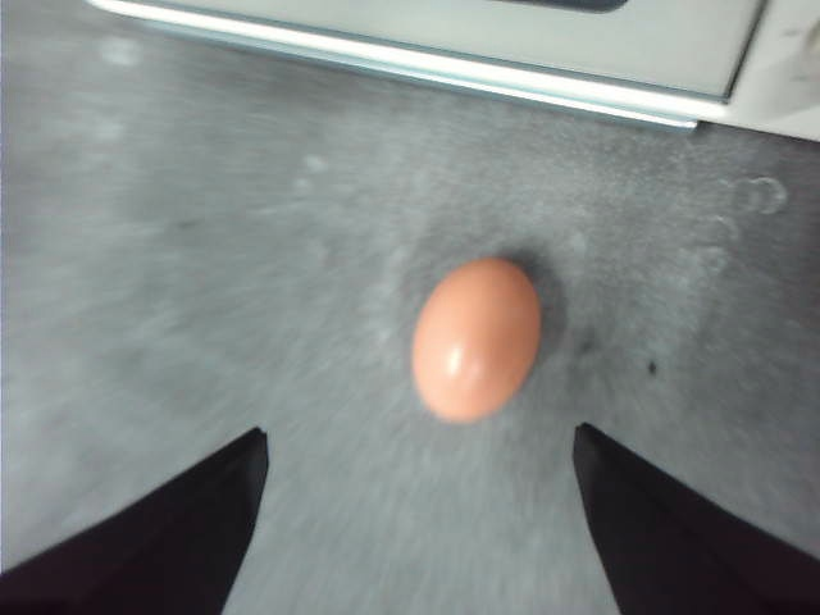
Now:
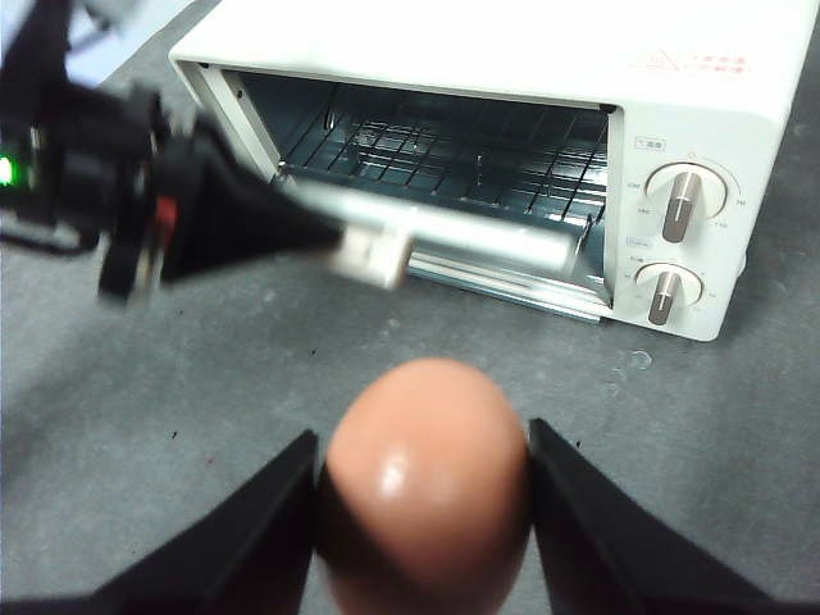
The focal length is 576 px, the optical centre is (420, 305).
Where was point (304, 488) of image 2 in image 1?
on the gripper
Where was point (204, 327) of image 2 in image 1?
[16, 196]
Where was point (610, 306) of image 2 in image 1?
[724, 101]
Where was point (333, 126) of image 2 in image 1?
out of view
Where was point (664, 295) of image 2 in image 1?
out of view
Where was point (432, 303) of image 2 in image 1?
[376, 118]
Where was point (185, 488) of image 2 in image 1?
[29, 467]
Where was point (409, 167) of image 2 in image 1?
out of view
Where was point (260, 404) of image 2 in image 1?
[118, 323]
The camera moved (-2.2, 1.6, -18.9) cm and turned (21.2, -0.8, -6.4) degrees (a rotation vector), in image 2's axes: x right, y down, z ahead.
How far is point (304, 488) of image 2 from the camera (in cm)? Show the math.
Match in image 1: it moves with the camera, so can't triangulate
Depth ≈ 10.1 cm
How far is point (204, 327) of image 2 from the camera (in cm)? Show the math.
Match in image 1: (16, 196)
Lens distortion: small
Corrected for the turn = (16, 196) rotated by (-21.2, 0.8, 6.4) degrees = (36, 368)
Shift in x = 36 − 204 = -168 px
Pixels from centre = 36 − 420 = -384 px
Depth = (focal length × move right − pixels from centre × move ahead) ÷ shift = (576 × (-2.2) − (-384) × (-18.9)) ÷ (-168) = (-1267.2 − 7257.6) ÷ (-168) = -8524.8 ÷ (-168) = 50.7 cm
